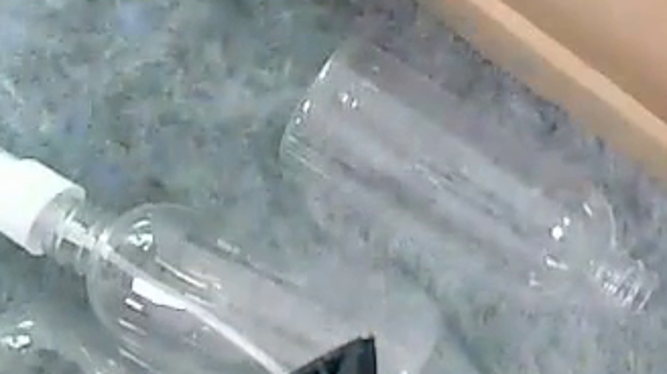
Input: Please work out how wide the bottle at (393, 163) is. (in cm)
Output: around 5 cm
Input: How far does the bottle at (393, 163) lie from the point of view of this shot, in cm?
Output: around 28 cm
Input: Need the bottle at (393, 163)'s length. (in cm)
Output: around 12 cm
